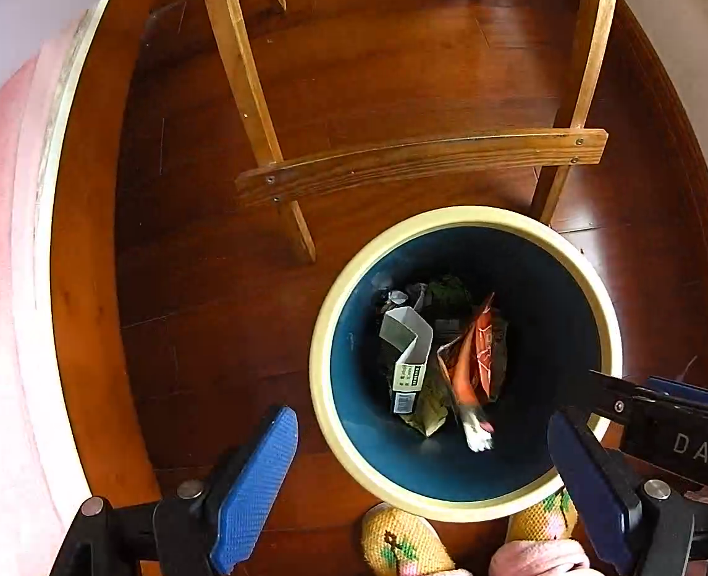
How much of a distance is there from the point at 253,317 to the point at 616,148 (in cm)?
69.0

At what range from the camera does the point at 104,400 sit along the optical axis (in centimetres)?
36.2

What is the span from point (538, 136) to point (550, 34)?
1.630ft

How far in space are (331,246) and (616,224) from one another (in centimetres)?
47.2

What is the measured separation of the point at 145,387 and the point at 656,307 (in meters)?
0.90

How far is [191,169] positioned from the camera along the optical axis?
2.048 ft

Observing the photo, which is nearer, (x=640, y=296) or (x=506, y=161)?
(x=506, y=161)

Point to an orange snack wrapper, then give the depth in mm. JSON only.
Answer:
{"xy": [477, 367], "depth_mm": 389}

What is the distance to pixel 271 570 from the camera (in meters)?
0.53

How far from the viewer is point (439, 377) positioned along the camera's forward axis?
41.0cm

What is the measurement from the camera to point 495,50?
594mm

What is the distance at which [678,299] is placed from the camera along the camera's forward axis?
19.27 inches

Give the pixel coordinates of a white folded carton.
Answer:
(409, 355)

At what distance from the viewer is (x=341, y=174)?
0.38 metres

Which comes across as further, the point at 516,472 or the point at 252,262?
the point at 252,262

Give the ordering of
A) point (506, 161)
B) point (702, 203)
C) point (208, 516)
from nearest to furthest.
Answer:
point (208, 516) < point (506, 161) < point (702, 203)

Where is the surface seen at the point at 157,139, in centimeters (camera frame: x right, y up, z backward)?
(-40.2, 29.4, -64.5)

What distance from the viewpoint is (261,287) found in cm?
58.0

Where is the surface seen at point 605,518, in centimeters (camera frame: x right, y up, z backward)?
(5.3, -5.1, -5.8)
